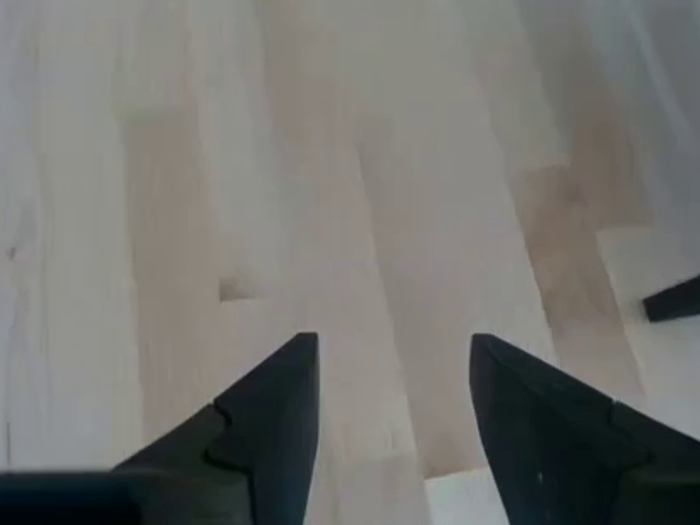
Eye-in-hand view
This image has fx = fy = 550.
Which sits closer to the camera, the spot at pixel x=369, y=233 or the spot at pixel x=497, y=384, in this frame? Answer in JSON.

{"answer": "spot at pixel x=497, y=384"}

The spot at pixel x=497, y=384 and the spot at pixel x=369, y=233: distance, in meters? Answer in JSON.

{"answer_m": 0.243}

camera to the spot at pixel x=616, y=37 distance pls
[meters] Answer in JSON.

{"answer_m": 0.396}

Can you tell how far the spot at pixel x=690, y=19 is from the camera, in meters? Answer in JSON.

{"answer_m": 0.408}

Please report the distance between the lens and the spot at pixel x=285, y=10. [meters] Answer in JSON.

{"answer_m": 0.373}

Looking at this photo, what's the depth of the spot at pixel x=51, y=211, in meters? Answer in JSON.

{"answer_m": 0.316}

Estimate how far from the lens the spot at pixel x=355, y=477 is. [meters] Answer in JSON.

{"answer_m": 0.290}

